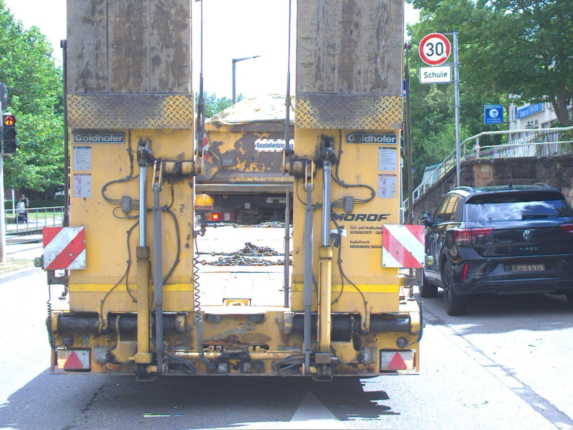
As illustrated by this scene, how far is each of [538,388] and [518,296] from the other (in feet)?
16.3

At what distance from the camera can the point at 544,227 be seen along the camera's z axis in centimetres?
1428

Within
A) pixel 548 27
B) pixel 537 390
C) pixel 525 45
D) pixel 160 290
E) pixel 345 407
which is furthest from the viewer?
pixel 525 45

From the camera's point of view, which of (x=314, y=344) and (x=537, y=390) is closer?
(x=314, y=344)

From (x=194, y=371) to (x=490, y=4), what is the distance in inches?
726

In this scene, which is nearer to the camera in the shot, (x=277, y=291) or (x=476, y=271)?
(x=277, y=291)

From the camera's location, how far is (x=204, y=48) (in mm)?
8052

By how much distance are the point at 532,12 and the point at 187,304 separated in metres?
18.6

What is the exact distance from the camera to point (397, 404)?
873 centimetres

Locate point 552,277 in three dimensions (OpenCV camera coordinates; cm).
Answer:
(311, 72, 1434)

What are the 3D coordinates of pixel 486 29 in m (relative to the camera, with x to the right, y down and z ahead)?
(4.36, -4.01, 26.68)

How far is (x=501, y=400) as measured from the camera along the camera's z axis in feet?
29.7

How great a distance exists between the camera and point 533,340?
12488 mm

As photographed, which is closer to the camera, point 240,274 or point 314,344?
point 314,344

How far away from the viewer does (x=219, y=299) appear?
346 inches

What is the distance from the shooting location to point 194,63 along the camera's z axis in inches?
318

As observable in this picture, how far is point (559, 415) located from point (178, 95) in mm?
3328

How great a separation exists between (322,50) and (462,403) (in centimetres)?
263

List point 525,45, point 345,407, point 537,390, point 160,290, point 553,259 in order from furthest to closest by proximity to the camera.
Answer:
point 525,45 > point 553,259 > point 537,390 > point 345,407 > point 160,290

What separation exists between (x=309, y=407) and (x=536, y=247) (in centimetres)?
655

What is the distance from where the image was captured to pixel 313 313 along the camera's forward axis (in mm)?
8210

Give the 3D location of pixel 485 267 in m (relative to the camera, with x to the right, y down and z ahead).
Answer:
(2.33, 0.62, 14.36)

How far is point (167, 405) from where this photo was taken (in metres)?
8.86
